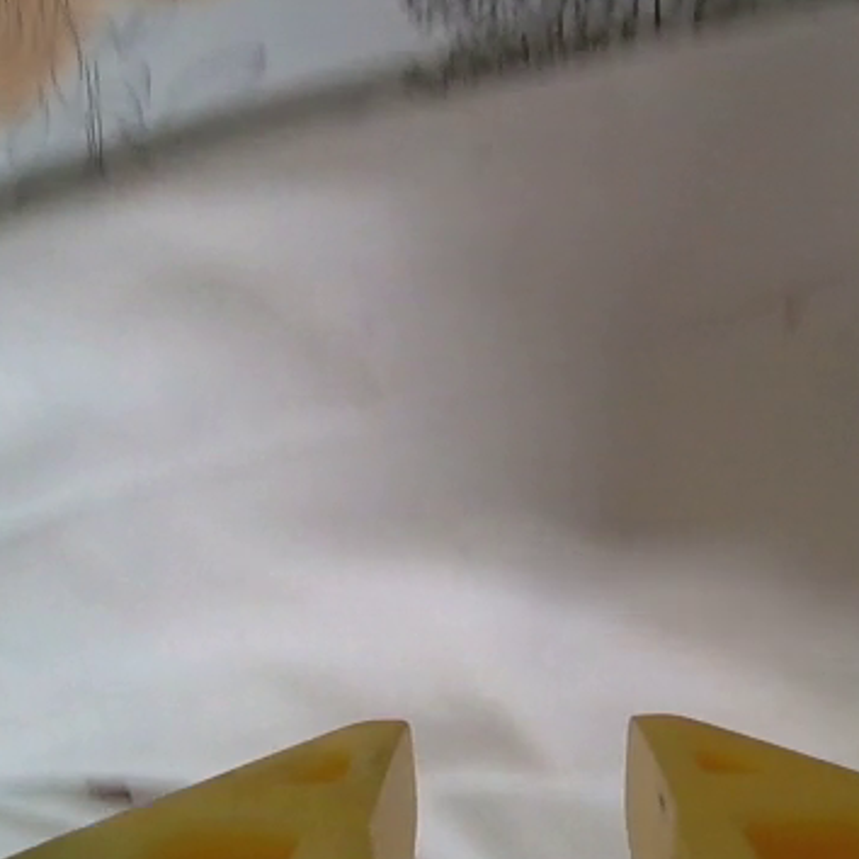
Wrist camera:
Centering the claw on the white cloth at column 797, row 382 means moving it 37 millimeters right and 21 millimeters up.
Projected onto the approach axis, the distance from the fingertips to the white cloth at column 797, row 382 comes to 44 millimeters.
